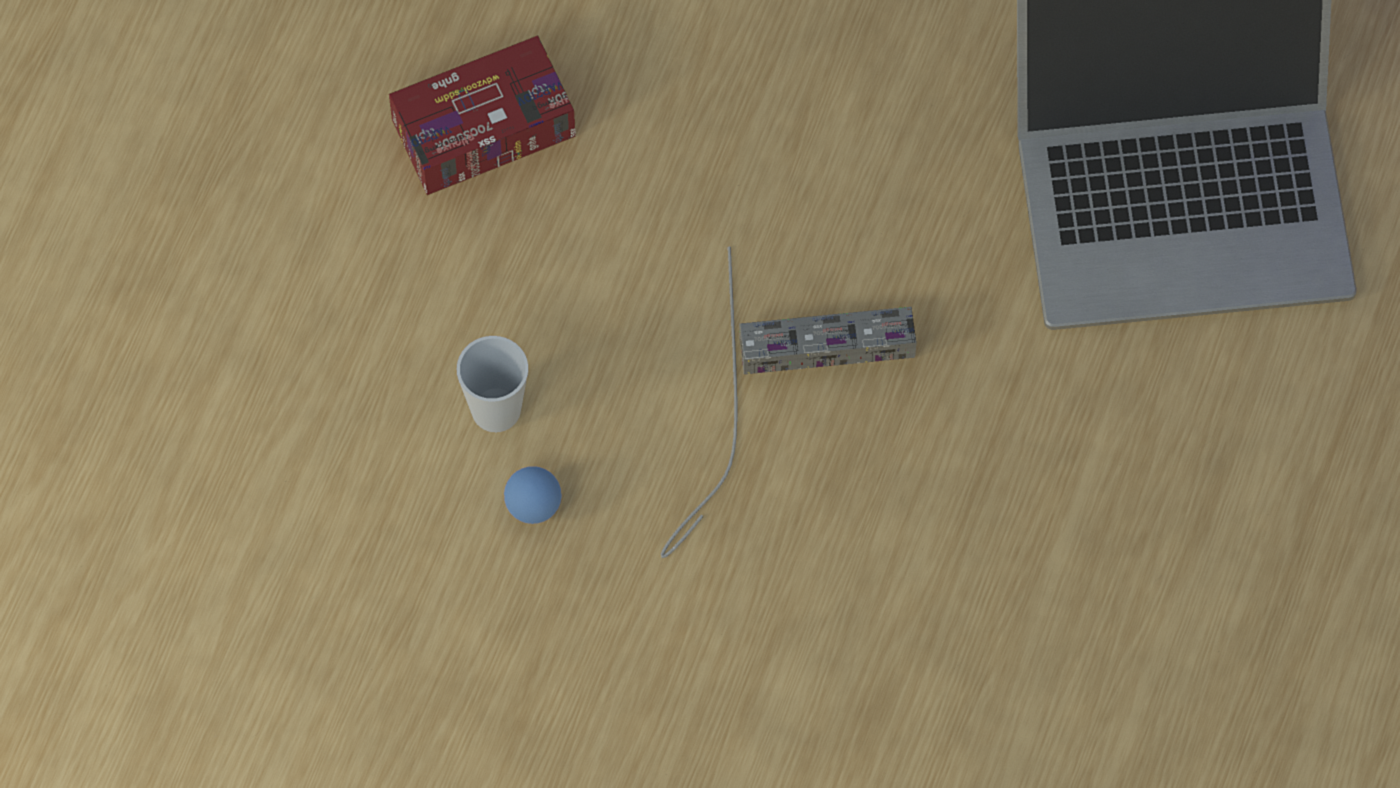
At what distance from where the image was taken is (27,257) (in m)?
5.235

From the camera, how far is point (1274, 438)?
5158 mm

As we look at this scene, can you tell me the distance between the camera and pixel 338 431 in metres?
5.160

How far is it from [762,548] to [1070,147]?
53.8cm

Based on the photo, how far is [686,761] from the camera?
5.025m

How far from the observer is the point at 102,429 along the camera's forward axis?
16.933 feet

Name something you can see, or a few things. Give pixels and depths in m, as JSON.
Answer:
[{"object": "laptop", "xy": [1178, 158], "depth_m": 5.266}]

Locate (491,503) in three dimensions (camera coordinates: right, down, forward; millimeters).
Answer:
(-207, 109, 5130)

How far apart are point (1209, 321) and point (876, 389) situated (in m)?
0.345

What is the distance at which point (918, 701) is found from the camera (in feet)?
16.565

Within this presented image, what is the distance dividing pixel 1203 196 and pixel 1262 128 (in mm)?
99

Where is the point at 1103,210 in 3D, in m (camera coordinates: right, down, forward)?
(0.410, -0.186, 5.242)

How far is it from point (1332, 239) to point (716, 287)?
62.6 cm

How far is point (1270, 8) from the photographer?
5.190 meters

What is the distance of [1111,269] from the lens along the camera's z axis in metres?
5.217
